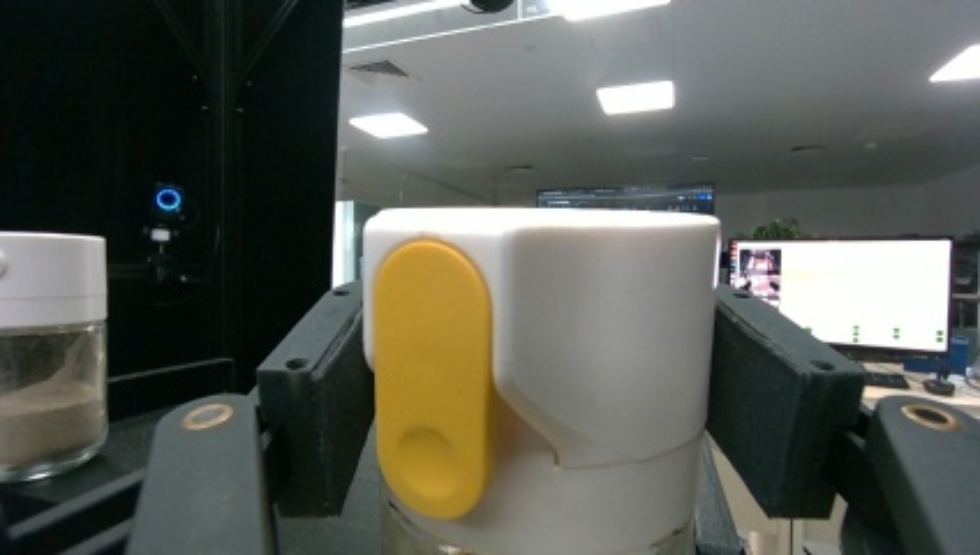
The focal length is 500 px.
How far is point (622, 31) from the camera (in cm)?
296.7
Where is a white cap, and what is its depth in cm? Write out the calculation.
Pixel: (52, 264)
Edges: (53, 234), (53, 324)
Size in pixels = 324 − 234 = 90 px
Real size ≈ 4.4 cm
Depth = focal length × real size / size in pixels = 500 × 4.4 / 90 = 24.4 cm
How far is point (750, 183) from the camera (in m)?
5.283
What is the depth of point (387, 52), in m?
3.271
